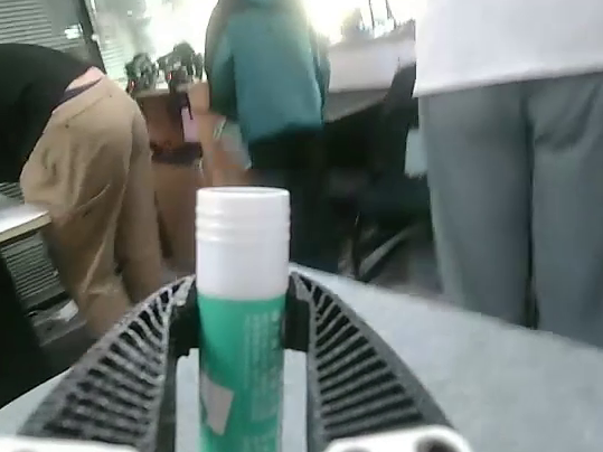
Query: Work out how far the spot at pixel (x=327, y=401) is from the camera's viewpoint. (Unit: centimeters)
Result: Approx. 9.3 centimeters
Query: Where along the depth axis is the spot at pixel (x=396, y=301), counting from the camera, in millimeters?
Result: Approx. 631 millimeters
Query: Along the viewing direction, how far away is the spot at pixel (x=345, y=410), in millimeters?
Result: Approx. 92 millimeters
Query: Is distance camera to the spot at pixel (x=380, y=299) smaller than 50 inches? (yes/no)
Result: Yes
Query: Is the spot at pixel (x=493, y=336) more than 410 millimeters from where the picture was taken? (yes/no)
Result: Yes
